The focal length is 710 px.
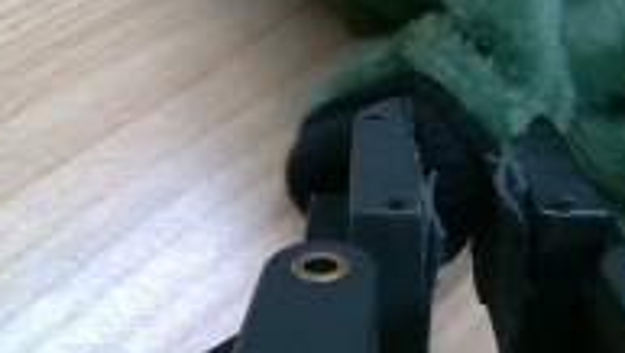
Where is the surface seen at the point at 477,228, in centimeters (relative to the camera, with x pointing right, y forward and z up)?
(2.3, 9.5, -0.7)

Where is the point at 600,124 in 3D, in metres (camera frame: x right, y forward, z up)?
(0.057, 0.133, 0.010)

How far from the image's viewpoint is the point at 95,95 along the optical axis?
129mm

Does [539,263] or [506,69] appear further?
[506,69]

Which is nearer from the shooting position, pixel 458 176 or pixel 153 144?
pixel 458 176

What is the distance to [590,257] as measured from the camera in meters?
0.07

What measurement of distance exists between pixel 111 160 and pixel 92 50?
24 millimetres

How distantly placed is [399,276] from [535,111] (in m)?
0.04

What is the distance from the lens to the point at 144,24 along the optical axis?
0.460ft

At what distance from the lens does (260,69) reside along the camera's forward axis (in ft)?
0.47

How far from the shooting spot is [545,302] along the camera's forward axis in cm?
7.6

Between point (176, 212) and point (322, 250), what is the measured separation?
0.05m

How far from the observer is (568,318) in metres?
0.08

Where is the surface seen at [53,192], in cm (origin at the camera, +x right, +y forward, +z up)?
(-4.2, 11.8, -0.3)

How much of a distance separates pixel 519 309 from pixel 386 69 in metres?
0.05

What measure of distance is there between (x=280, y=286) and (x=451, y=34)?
0.05 metres

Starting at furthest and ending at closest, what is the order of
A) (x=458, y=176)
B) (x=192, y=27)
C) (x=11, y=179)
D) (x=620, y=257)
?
(x=192, y=27) → (x=11, y=179) → (x=458, y=176) → (x=620, y=257)

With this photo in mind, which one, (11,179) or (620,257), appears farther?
(11,179)

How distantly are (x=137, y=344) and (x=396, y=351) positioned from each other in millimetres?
46

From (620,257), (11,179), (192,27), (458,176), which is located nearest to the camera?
(620,257)

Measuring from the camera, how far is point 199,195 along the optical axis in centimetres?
12.5

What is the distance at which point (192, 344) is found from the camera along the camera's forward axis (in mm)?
111

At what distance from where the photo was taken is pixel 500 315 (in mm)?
84
